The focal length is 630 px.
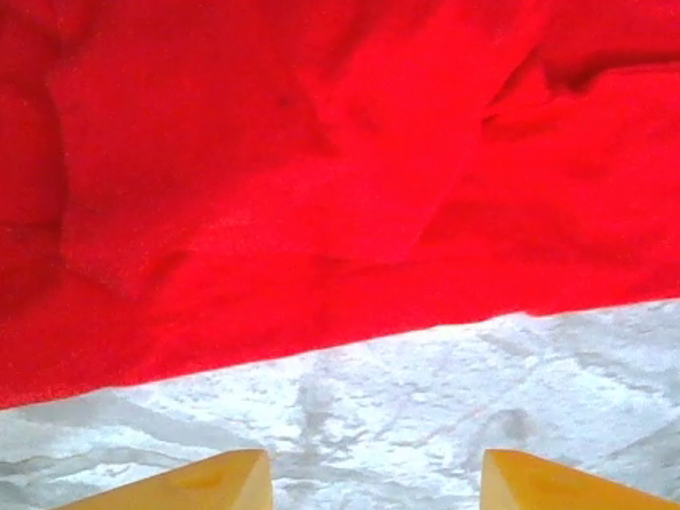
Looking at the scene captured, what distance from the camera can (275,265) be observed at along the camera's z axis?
23.3cm

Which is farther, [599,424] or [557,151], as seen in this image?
[599,424]

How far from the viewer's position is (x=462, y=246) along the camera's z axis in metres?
0.250

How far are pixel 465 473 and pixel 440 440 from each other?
0.087 feet

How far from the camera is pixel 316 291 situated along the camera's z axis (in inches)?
9.48

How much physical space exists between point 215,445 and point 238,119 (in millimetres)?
130

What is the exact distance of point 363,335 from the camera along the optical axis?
0.830ft

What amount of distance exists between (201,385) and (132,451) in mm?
37

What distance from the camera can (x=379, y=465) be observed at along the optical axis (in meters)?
0.281

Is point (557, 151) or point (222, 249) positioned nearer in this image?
point (222, 249)

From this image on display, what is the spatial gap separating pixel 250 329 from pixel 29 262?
0.257 feet

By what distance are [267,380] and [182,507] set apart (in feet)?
0.589

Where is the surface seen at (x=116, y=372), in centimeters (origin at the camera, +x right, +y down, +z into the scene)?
(-7.9, 4.2, 22.6)

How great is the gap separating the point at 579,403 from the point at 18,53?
0.275 metres

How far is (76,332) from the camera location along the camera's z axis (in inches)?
8.52

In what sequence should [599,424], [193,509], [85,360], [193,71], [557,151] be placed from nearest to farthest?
1. [193,509]
2. [193,71]
3. [85,360]
4. [557,151]
5. [599,424]

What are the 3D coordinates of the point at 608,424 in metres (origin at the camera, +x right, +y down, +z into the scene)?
(0.137, 0.086, 0.314)

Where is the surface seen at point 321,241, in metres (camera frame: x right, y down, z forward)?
(-0.007, -0.005, 0.229)

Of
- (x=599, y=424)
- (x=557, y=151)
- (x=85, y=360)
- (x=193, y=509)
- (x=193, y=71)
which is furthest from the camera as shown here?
(x=599, y=424)

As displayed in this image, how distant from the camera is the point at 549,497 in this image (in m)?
0.073

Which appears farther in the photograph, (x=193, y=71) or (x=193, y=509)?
(x=193, y=71)

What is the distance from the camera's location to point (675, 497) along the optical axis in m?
0.350

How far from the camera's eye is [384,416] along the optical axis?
27.3 centimetres
